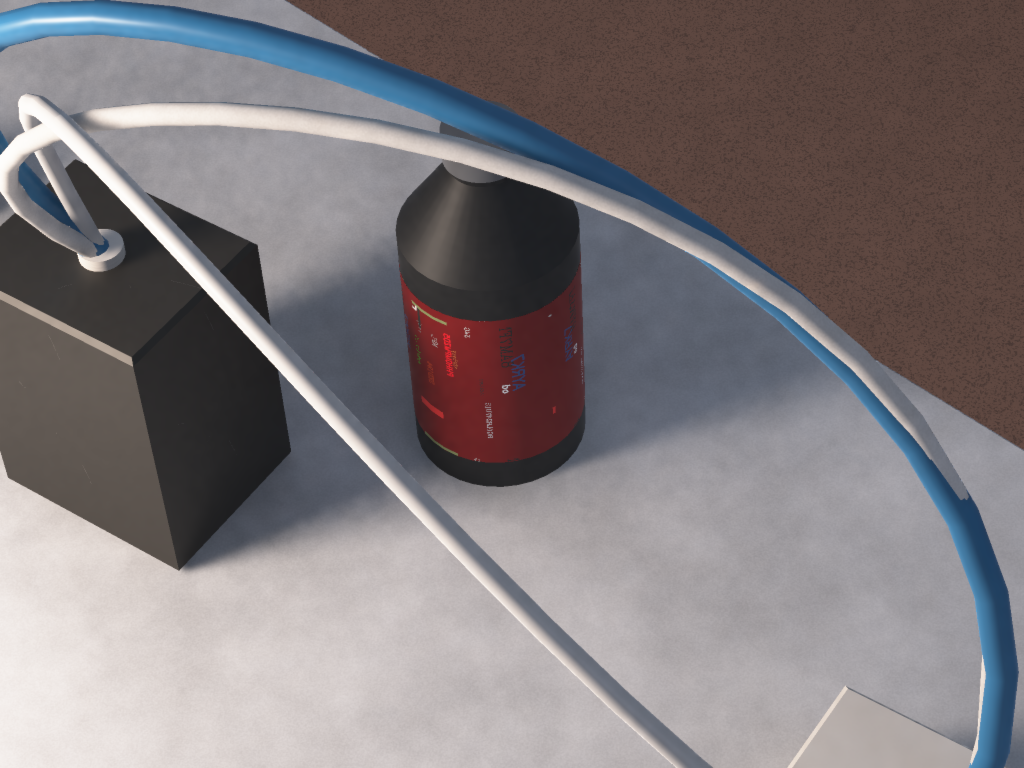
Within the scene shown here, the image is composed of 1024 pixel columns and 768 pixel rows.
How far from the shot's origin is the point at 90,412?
3.100ft

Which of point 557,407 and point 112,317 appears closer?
point 112,317

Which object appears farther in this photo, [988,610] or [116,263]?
[116,263]

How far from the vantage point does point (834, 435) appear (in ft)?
3.361

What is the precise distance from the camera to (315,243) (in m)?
1.111

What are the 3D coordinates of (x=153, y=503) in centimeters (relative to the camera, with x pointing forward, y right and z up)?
(96.4, -13.6, -4.5)

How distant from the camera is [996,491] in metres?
1.001

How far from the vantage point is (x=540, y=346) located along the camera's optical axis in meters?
0.960

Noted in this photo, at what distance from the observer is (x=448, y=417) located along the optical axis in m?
0.991

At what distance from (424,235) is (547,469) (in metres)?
0.127

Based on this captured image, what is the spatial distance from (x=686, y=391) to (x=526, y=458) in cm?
8.1

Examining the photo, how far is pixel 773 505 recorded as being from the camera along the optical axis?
3.286 feet

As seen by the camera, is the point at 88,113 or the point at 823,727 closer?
the point at 88,113

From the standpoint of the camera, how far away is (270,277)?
1098mm

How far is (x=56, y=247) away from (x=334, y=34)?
0.981ft

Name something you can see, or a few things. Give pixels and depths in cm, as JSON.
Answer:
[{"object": "bottle", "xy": [493, 322], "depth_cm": 94.3}]

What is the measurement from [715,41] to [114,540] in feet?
4.012

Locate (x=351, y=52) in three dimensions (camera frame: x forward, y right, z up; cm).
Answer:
(75.0, -4.7, 9.8)
